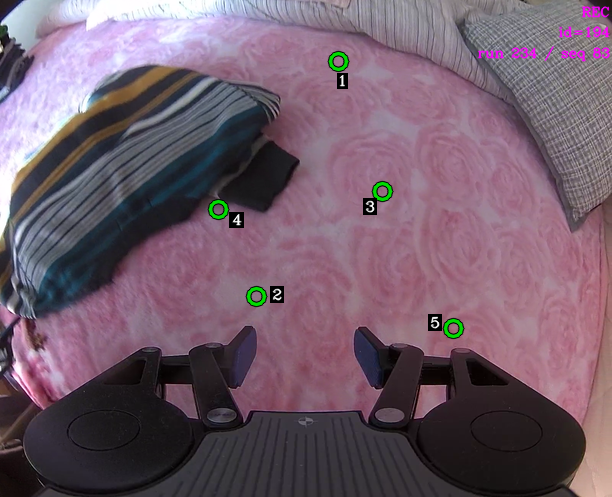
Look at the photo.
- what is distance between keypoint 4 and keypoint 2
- 11.6 centimetres
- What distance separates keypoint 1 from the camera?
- 40.8 centimetres
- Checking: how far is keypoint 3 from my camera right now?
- 34.0 centimetres
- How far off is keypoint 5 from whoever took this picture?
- 29.4 centimetres
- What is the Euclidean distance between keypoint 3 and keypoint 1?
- 27.3 centimetres
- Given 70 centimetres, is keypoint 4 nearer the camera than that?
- yes
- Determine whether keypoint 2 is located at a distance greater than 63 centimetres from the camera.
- no
